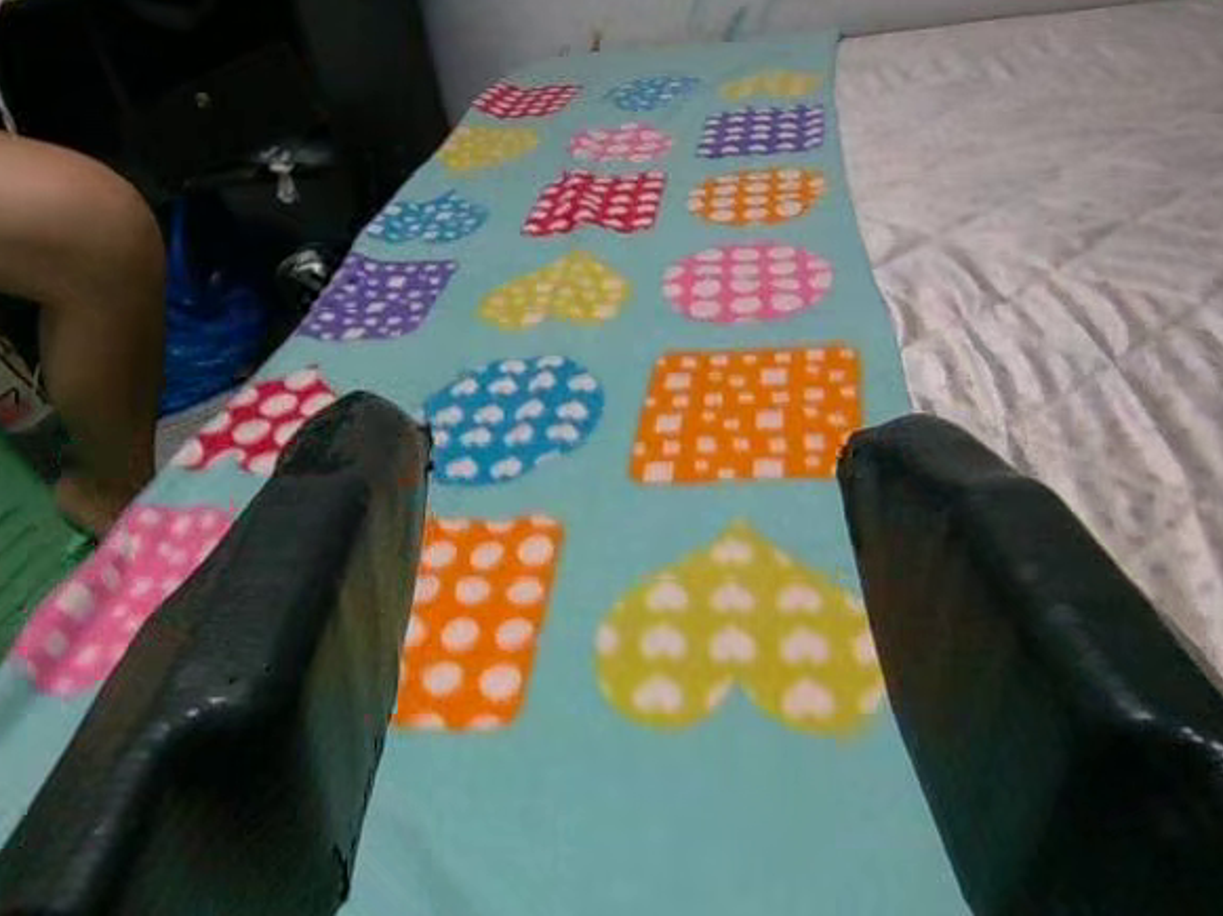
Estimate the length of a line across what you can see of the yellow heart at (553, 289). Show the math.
Actual size: about 11.8 cm
Edges: (485, 297), (625, 282)
Apparent size = sqrt((625 - 485)^2 + (297 - 282)^2) = 141 px
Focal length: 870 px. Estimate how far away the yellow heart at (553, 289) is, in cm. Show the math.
Depth = focal length * actual size / apparent size = 870 * 11.8 / 141 = 72.8 cm
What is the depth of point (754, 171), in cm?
85.1
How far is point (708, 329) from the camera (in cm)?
62.6
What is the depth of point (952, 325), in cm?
58.2
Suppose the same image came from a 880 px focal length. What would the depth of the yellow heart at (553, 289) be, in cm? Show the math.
Depth = focal length * actual size / apparent size = 880 * 11.8 / 141 = 73.6 cm
